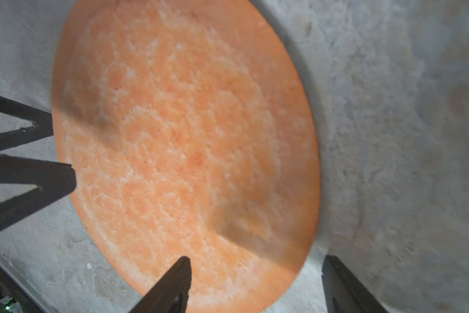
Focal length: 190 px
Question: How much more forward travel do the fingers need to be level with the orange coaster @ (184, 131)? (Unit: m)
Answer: 0.037 m

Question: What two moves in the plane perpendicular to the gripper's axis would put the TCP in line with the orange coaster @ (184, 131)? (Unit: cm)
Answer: Left: 4.1 cm, up: 5.2 cm

